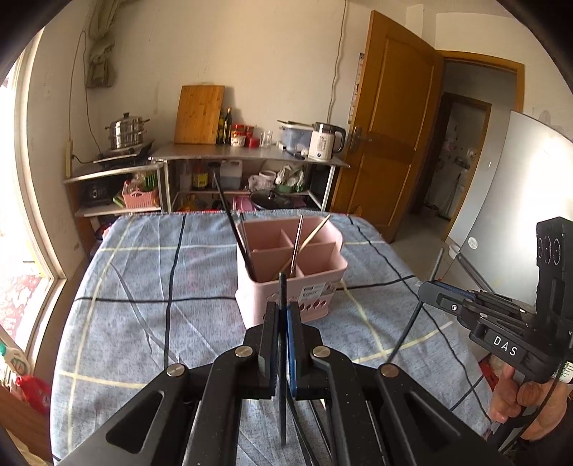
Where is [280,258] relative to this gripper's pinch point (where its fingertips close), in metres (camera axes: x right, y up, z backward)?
(-0.004, 0.025, -0.174)

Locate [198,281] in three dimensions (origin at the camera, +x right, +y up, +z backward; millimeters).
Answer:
(-155, -56, -380)

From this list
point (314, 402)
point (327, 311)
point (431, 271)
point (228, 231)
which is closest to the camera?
point (314, 402)

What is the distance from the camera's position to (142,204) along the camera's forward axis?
1.083 m

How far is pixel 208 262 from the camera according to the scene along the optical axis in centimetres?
42.1

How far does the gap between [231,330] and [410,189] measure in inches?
75.77

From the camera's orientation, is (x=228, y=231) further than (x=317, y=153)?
No

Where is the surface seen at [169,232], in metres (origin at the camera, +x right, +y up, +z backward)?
(-0.279, 0.045, -0.487)

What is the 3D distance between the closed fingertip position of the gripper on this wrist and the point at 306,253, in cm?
19.5

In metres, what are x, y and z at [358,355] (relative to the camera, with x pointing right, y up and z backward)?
(0.118, -0.165, -0.305)

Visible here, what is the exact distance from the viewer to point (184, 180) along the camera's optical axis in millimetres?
1377

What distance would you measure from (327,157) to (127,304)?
1256 millimetres

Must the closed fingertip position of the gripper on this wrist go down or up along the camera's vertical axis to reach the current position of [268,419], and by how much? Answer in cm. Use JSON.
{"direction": "down", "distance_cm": 17.4}

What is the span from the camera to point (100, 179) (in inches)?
39.08

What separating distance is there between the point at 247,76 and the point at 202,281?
149.9 cm

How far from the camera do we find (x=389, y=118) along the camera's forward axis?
48.15 inches

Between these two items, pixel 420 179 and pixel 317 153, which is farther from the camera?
pixel 420 179

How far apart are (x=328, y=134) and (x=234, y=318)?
1.180 m

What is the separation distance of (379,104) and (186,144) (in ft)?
4.403

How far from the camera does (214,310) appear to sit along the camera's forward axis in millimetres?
338

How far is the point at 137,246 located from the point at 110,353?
0.885ft

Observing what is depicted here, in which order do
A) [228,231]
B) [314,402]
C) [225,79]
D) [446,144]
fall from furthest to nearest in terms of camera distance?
[446,144] → [225,79] → [228,231] → [314,402]

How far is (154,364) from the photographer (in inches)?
9.41

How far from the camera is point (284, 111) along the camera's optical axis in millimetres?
1386

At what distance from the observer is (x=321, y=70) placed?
1.224 m

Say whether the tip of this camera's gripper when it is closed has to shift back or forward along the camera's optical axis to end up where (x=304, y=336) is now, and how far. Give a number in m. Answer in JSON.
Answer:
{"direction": "back", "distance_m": 0.039}

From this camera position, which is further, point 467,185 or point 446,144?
point 446,144
